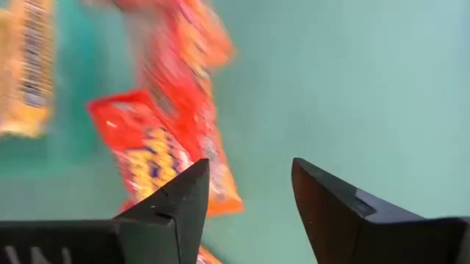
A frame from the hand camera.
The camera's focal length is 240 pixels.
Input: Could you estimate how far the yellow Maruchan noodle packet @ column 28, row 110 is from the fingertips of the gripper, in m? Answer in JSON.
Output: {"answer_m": 0.205}
